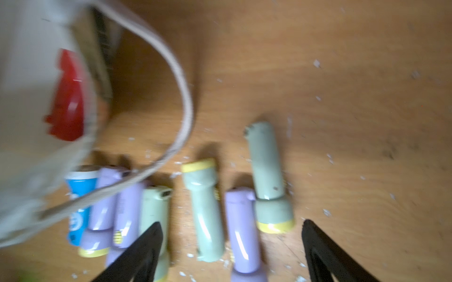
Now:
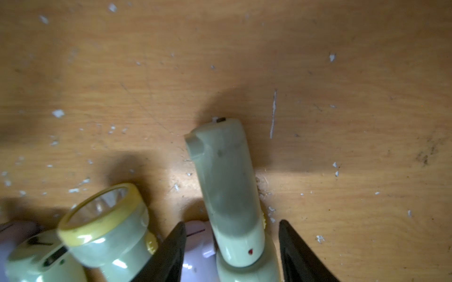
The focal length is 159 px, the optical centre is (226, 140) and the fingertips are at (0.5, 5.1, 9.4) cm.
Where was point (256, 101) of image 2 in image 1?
[279, 118]
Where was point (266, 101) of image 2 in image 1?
[284, 118]
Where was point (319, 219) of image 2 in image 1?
[323, 195]
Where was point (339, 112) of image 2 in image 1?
[326, 125]
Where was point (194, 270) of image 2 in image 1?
[242, 202]
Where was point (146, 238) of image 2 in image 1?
[215, 188]
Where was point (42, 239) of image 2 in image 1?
[157, 186]
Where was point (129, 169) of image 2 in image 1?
[209, 151]
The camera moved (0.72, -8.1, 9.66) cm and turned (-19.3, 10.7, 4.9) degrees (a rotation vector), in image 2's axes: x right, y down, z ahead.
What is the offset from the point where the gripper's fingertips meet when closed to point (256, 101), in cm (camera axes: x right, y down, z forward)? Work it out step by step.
Match in image 1: (279, 118)
Lens distortion: small
Without the rotation = (279, 118) rotated by (19.3, -10.7, -4.9) degrees = (247, 57)
Shift in y = 57 - 101 = -44 px
Pixels from centre = 57 - 140 = -83 px
Depth = (focal length × move down - pixels from centre × move ahead) / shift = (159 × (-8.1) - (-83) × 9.66) / (-44) = (-1287.9 - (-801.78)) / (-44) = -486.12 / (-44) = 11.0 cm
Right of the camera = (x - centre x) × depth / focal length = (256 - 226) × 11.0 / 159 = 2.1 cm
Down from the camera = (y - centre y) × depth / focal length = (101 - 140) × 11.0 / 159 = -2.7 cm
Offset = (right, down, depth) - fingertips = (2.1, -2.7, 11.0) - (0.5, 5.1, 9.4) = (1.6, -7.8, 1.6) cm
Would the fingertips close on that exact spot? no
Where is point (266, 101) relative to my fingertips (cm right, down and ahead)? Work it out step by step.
Match in image 1: (284, 118)
Lens distortion: small
Without the rotation = (284, 118) rotated by (19.3, -10.7, -4.9) degrees = (252, 57)
Shift in y = 57 - 101 = -44 px
Pixels from centre = 57 - 140 = -83 px
Depth = (focal length × move down - pixels from centre × move ahead) / shift = (159 × (-8.1) - (-83) × 9.66) / (-44) = (-1287.9 - (-801.78)) / (-44) = -486.12 / (-44) = 11.0 cm
Right of the camera = (x - centre x) × depth / focal length = (266 - 226) × 11.0 / 159 = 2.8 cm
Down from the camera = (y - centre y) × depth / focal length = (101 - 140) × 11.0 / 159 = -2.7 cm
Offset = (right, down, depth) - fingertips = (2.8, -2.7, 11.0) - (0.5, 5.1, 9.4) = (2.3, -7.8, 1.6) cm
Would the fingertips close on that exact spot? no
